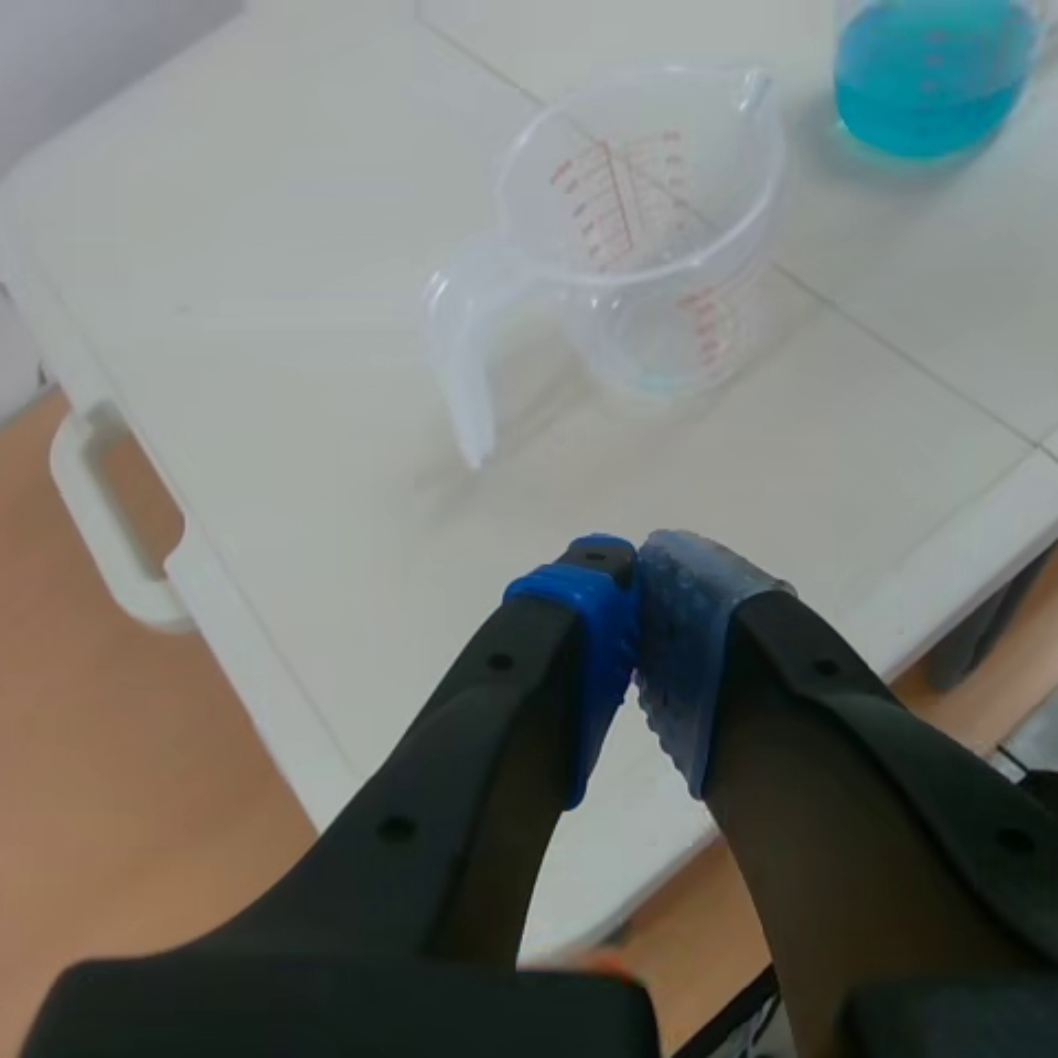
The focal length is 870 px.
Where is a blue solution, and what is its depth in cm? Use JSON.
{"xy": [931, 71], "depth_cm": 32.9}
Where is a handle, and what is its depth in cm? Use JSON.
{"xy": [142, 594], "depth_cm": 36.1}
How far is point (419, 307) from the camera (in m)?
0.387
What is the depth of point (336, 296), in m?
0.400
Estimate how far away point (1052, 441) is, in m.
0.294
